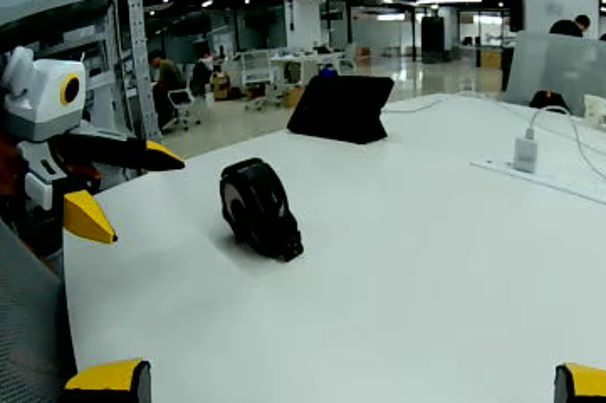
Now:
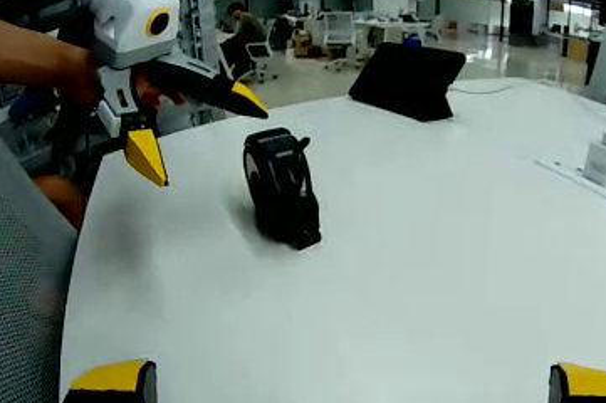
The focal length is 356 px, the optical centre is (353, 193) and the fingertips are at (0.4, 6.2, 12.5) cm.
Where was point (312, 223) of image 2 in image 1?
[294, 237]
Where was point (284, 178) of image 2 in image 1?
[267, 200]
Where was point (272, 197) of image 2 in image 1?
[254, 219]
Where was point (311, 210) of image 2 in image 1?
[291, 226]
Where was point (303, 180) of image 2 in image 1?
[281, 200]
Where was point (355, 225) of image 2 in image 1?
[325, 241]
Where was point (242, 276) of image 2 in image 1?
[233, 294]
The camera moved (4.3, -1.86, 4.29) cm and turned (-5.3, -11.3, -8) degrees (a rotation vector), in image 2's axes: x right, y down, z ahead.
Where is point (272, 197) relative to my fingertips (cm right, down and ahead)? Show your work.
Match in image 1: (254, 219)
Lens distortion: small
With the camera's turn undone = (254, 219) rotated by (5.3, 11.3, 8) degrees = (326, 177)
Shift in x = 326 - 272 = 54 px
Pixels from centre = 326 - 353 = -27 px
Depth = (focal length × move right - pixels from centre × move ahead) / shift = (356 × 4.3 - (-27) × 4.29) / 54 = (1530.8 - (-115.83)) / 54 = 1646.63 / 54 = 30.5 cm
Right of the camera = (x - centre x) × depth / focal length = (272 - 353) × 30.5 / 356 = -6.9 cm
Down from the camera = (y - centre y) × depth / focal length = (197 - 193) × 30.5 / 356 = 0.3 cm
Offset = (right, down, depth) - fingertips = (-6.9, 0.3, 30.5) - (0.4, 6.2, 12.5) = (-7.3, -5.9, 18.0) cm
Between the fingers? no
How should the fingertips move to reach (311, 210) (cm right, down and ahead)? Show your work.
Match in image 1: (291, 226)
Lens distortion: small
With the camera's turn undone = (291, 226) rotated by (5.3, 11.3, 8) degrees = (360, 189)
Shift in x = 360 - 311 = 49 px
Pixels from centre = 360 - 353 = 7 px
Depth = (focal length × move right - pixels from centre × move ahead) / shift = (356 × 4.3 - 7 × 4.29) / 49 = (1530.8 - 30.03) / 49 = 1500.77 / 49 = 30.6 cm
Right of the camera = (x - centre x) × depth / focal length = (311 - 353) × 30.6 / 356 = -3.6 cm
Down from the camera = (y - centre y) × depth / focal length = (210 - 193) × 30.6 / 356 = 1.5 cm
Offset = (right, down, depth) - fingertips = (-3.6, 1.5, 30.6) - (0.4, 6.2, 12.5) = (-4.0, -4.7, 18.1) cm
Between the fingers? no
